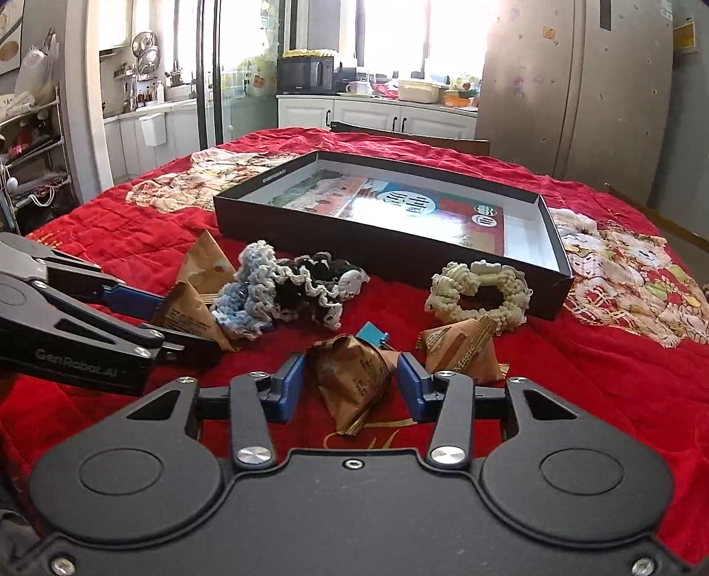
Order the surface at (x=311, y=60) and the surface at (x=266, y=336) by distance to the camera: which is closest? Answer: the surface at (x=266, y=336)
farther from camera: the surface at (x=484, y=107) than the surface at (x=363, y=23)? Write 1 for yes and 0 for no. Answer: 0
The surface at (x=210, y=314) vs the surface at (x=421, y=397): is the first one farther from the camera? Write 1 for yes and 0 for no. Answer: 1
